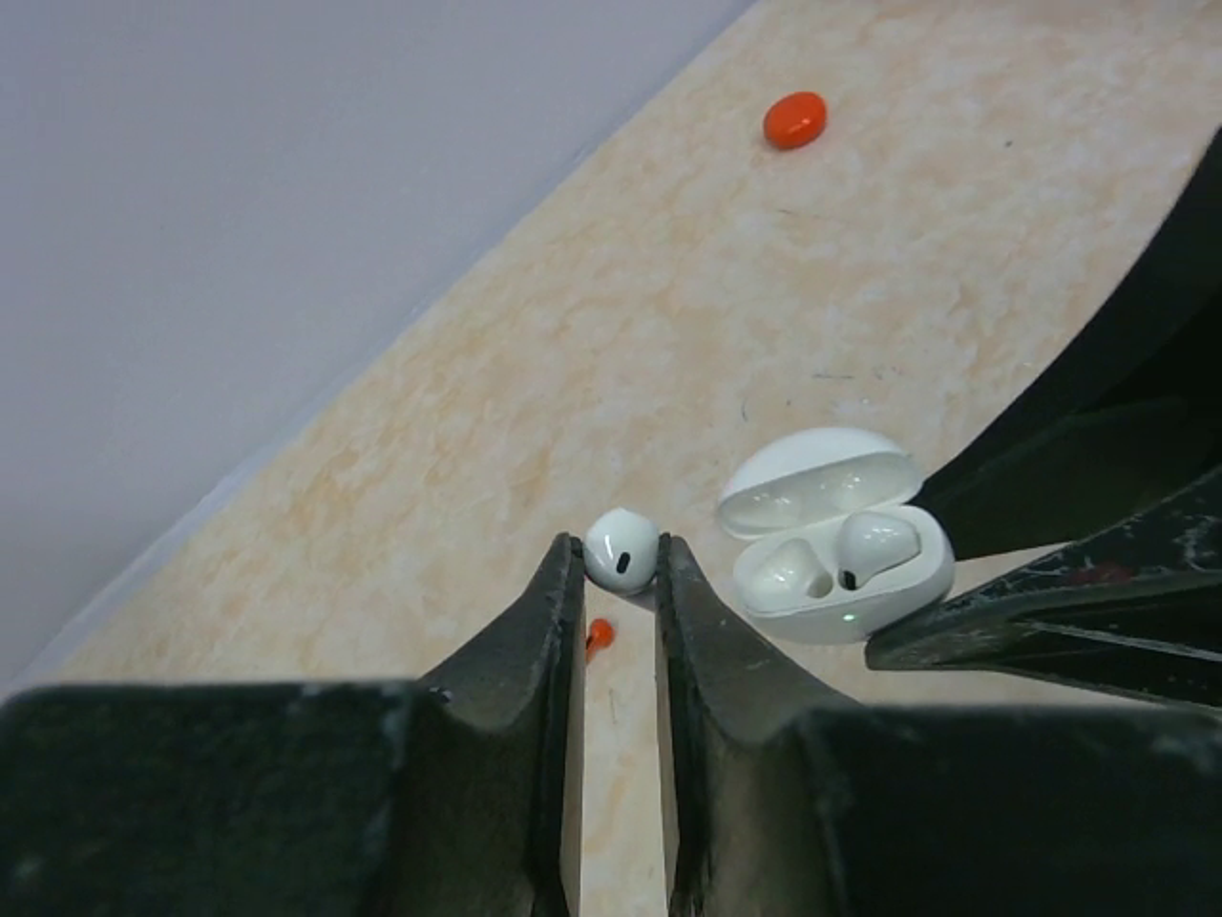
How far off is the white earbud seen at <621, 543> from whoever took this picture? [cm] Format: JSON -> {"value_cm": 13.9}
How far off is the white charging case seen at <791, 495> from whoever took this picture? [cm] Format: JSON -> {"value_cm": 16.7}
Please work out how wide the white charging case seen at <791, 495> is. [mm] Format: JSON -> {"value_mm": 41}
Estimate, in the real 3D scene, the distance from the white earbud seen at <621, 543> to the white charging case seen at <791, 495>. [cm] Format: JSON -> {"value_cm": 4.8}
